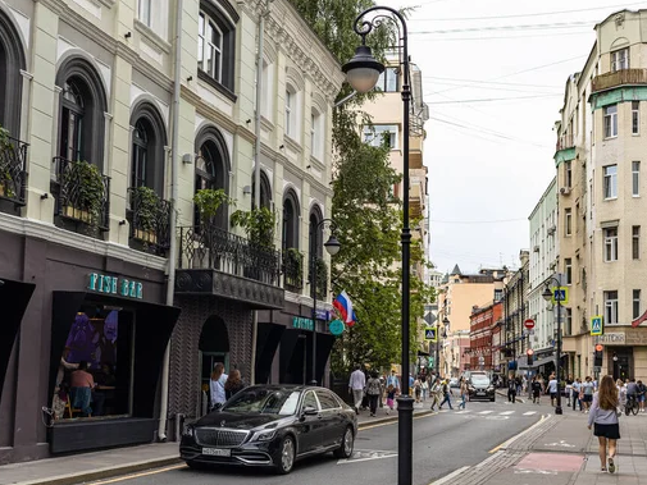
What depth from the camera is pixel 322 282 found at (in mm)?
31324

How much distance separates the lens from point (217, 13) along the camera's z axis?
2340 cm

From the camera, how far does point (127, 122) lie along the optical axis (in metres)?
18.7

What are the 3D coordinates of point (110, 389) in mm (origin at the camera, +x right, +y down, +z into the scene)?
(-4215, 2920, 18943)

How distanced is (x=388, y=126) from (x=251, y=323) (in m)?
39.6

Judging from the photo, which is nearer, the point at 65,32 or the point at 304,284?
the point at 65,32

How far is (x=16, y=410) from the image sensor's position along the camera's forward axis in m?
14.9

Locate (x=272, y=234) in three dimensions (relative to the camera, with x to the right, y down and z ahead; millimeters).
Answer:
(-1347, -202, 25167)

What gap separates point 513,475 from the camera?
15.9 metres

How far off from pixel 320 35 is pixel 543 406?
2538 cm

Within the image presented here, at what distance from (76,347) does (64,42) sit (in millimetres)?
5514

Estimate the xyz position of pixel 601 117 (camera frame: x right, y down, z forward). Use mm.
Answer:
(16099, -7273, 55793)

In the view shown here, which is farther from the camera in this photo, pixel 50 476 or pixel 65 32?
pixel 65 32

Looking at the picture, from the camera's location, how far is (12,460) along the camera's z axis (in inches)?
581

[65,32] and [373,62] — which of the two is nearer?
[373,62]

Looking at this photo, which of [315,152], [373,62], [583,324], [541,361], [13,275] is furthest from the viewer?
[541,361]

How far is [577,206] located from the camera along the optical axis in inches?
2581

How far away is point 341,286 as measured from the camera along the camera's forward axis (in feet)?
123

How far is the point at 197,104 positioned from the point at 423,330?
40.7 meters

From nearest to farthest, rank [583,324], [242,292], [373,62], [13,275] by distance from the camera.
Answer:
[373,62] < [13,275] < [242,292] < [583,324]

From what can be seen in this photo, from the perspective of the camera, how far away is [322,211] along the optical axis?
32.5 m

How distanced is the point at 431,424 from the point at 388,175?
404 inches

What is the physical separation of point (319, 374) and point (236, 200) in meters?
9.42
